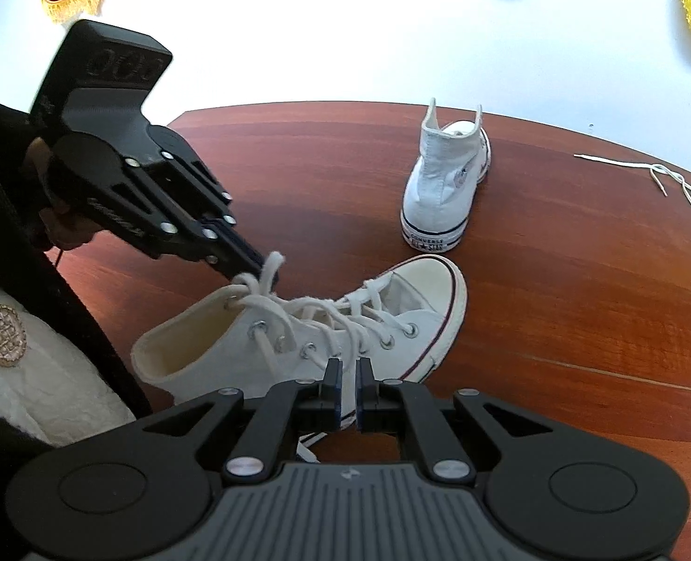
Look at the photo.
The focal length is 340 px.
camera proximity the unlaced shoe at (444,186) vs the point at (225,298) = The point at (225,298)
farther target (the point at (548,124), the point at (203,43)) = The point at (203,43)
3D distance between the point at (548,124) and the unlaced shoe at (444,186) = 41.0 cm
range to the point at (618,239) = 32.3 cm
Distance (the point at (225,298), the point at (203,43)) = 74.8 cm
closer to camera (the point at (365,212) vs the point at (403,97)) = The point at (365,212)
